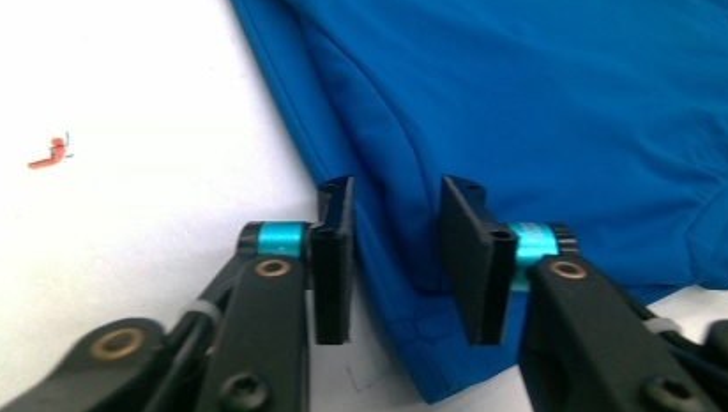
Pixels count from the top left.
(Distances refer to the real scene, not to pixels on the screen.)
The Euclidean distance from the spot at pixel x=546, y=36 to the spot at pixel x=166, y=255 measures 19.5 centimetres.
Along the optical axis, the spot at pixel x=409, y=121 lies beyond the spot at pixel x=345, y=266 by 4.9 centimetres.
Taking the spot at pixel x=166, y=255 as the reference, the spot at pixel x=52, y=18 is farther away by 3.3 centimetres.
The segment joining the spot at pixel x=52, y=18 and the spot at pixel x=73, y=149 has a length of 6.0 centimetres.
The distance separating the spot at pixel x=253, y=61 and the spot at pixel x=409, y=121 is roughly 6.5 centimetres.
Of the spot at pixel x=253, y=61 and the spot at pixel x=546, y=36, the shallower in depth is the spot at pixel x=253, y=61.
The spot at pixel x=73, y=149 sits 10.9 centimetres from the camera.
